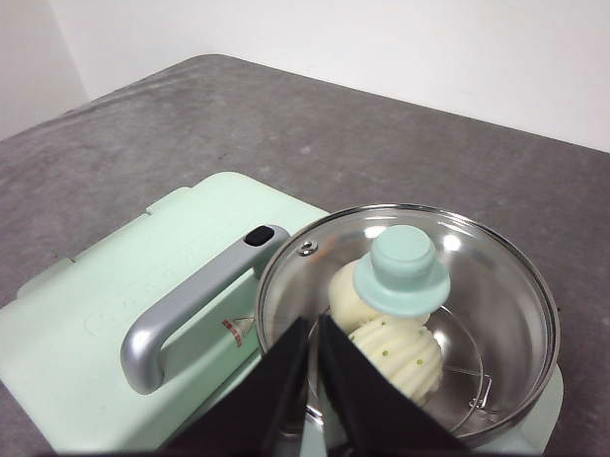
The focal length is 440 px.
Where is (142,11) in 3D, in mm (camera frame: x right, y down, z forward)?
(-369, -494, 1018)

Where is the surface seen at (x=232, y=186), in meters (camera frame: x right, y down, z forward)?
(-0.071, -0.041, 0.433)

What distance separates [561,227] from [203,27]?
77.7 cm

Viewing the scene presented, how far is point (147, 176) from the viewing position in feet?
2.002

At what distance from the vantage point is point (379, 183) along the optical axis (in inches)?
22.15

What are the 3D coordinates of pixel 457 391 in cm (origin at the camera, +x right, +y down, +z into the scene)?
(9.1, 9.7, 26.6)

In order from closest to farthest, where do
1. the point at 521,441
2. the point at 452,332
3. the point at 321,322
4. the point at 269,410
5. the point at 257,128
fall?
1. the point at 269,410
2. the point at 321,322
3. the point at 521,441
4. the point at 452,332
5. the point at 257,128

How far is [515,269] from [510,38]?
17.44 inches

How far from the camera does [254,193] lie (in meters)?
0.421

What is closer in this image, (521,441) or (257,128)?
(521,441)

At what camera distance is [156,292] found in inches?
13.09

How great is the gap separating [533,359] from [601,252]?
28.9 centimetres

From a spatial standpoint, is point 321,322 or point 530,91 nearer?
point 321,322

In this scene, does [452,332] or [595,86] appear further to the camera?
[595,86]

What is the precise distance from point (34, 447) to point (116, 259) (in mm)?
152

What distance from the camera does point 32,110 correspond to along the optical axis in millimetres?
1212

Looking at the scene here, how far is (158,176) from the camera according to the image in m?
0.609

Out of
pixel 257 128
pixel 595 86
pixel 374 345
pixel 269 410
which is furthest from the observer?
pixel 257 128

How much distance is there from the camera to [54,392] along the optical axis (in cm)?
27.7

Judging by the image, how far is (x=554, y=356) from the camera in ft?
0.680

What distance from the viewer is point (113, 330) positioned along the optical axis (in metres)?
0.308

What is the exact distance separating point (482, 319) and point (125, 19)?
3.651 ft

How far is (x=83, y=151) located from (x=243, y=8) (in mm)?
398
